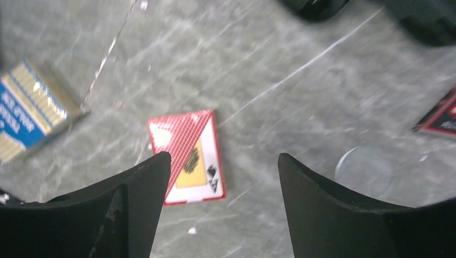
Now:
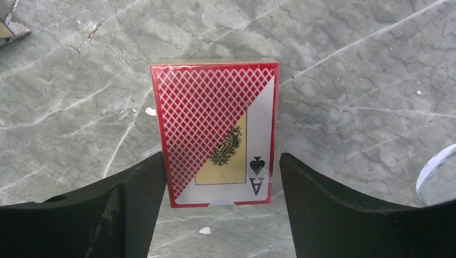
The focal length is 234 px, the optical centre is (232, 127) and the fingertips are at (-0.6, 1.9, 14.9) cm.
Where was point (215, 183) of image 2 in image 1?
[188, 186]
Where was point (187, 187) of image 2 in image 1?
[171, 191]
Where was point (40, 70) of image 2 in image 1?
[93, 129]
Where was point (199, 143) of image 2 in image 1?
[175, 161]
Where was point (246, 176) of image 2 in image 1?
[206, 179]
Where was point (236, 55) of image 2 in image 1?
[194, 109]
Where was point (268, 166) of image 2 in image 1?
[218, 171]
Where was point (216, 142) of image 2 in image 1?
[184, 159]
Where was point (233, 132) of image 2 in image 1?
[193, 152]
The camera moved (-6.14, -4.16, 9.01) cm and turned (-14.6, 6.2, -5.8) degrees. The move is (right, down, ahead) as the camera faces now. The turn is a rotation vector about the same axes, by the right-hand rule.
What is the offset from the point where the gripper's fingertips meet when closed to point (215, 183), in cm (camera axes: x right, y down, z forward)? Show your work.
Same point in image 1: (188, 186)
Lens distortion: small
Corrected for the turn = (188, 186) rotated by (14.6, -6.2, 5.8) degrees = (160, 120)
Shift in y = 120 - 183 = -63 px
Pixels from centre = 120 - 127 = -7 px
Depth = (focal length * move down - pixels from centre * move ahead) / shift = (234 * (-4.16) - (-7) * 9.01) / (-63) = (-973.44 - (-63.07)) / (-63) = -910.37 / (-63) = 14.5 cm
Right of the camera = (x - centre x) * depth / focal length = (215 - 232) * 14.5 / 234 = -1.1 cm
Down from the camera = (y - centre y) * depth / focal length = (183 - 127) * 14.5 / 234 = 3.5 cm
From the fingertips = (right, down, depth) - fingertips = (-1.1, 3.5, 14.5) - (-0.6, 1.9, 14.9) = (-0.5, 1.6, -0.4) cm
Between the fingers? yes
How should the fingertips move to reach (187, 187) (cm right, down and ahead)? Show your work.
Same point in image 1: (171, 191)
Lens distortion: small
Corrected for the turn = (171, 191) rotated by (14.6, -6.2, 5.8) degrees = (142, 123)
Shift in y = 123 - 187 = -64 px
Pixels from centre = 123 - 127 = -4 px
Depth = (focal length * move down - pixels from centre * move ahead) / shift = (234 * (-4.16) - (-4) * 9.01) / (-64) = (-973.44 - (-36.04)) / (-64) = -937.4 / (-64) = 14.6 cm
Right of the camera = (x - centre x) * depth / focal length = (187 - 232) * 14.6 / 234 = -2.8 cm
Down from the camera = (y - centre y) * depth / focal length = (187 - 127) * 14.6 / 234 = 3.7 cm
From the fingertips = (right, down, depth) - fingertips = (-2.8, 3.7, 14.6) - (-0.6, 1.9, 14.9) = (-2.2, 1.8, -0.3) cm
Between the fingers? maybe
